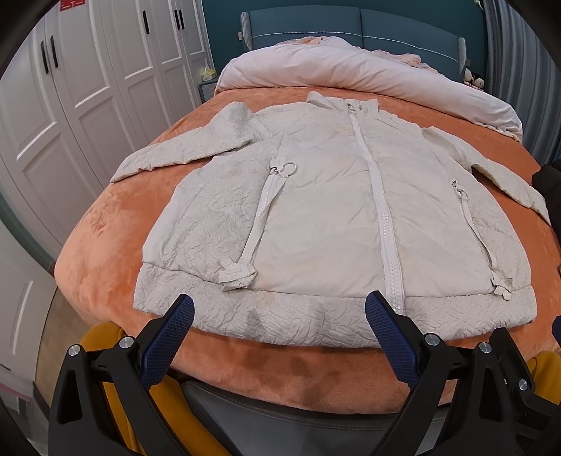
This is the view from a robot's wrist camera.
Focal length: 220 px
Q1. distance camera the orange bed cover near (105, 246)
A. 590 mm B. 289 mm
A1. B.

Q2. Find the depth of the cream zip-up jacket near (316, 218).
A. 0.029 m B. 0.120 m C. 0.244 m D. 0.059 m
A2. C.

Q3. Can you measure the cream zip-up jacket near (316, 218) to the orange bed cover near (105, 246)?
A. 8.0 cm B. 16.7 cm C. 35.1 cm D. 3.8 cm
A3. C.

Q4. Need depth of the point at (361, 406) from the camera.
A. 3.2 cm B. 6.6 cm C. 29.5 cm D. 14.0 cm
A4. D.

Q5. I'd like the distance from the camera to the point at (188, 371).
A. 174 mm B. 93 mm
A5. A.

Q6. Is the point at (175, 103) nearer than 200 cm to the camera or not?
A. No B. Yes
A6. B.

